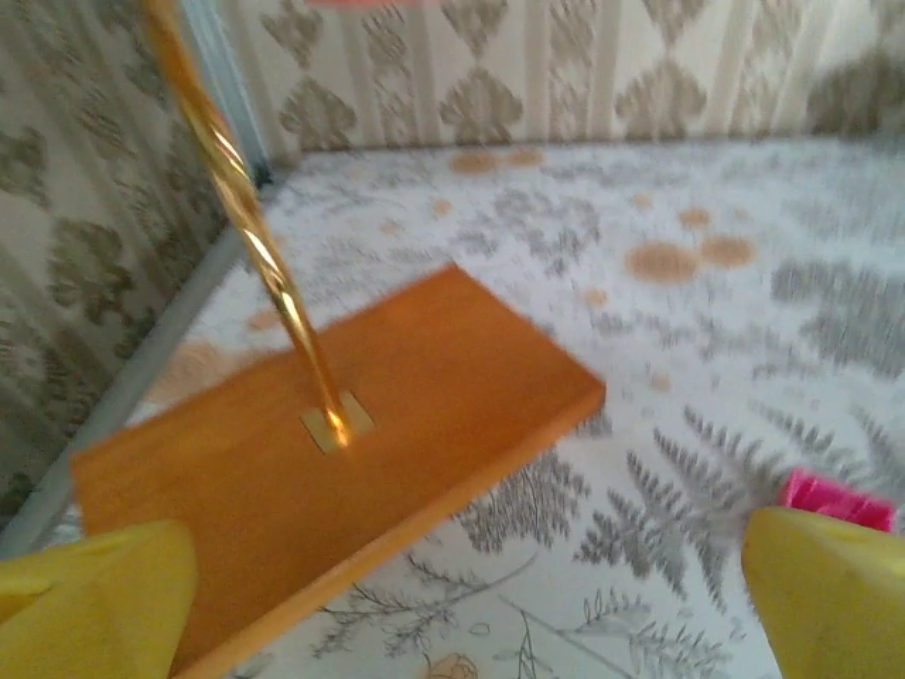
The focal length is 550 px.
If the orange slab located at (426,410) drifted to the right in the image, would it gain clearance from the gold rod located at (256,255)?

Yes

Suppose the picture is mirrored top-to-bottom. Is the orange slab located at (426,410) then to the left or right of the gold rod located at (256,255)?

Right

